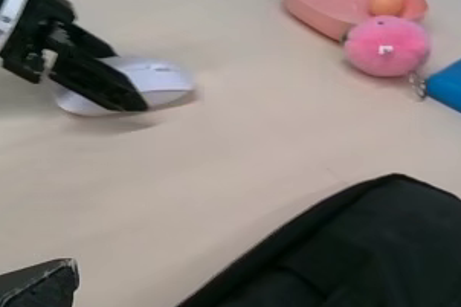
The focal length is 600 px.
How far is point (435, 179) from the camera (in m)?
0.44
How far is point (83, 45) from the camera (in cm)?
43.7
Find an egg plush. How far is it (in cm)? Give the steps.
Location: (386, 46)
Edge pixels: (344, 47), (429, 47)
Span in the image = 429 - 344 = 85 px
Actual span ~ 7.5 cm
Depth = focal length * actual span / span in the image = 600 * 7.5 / 85 = 52.9 cm
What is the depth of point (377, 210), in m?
0.35
